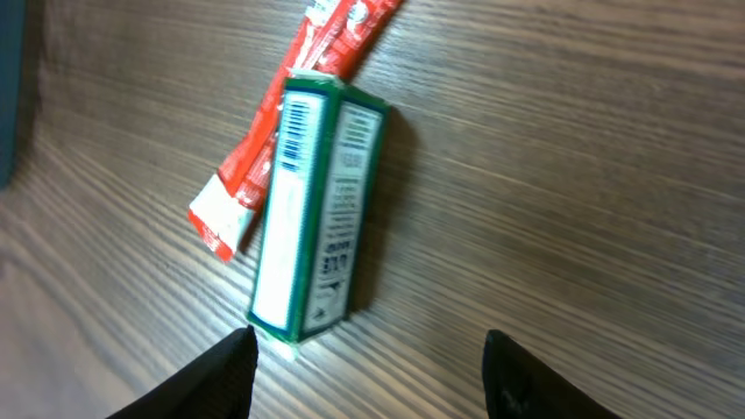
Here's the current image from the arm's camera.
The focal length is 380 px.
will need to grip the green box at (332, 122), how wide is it 3.7 cm wide.
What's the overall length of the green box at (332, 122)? It measures roughly 9.2 cm.
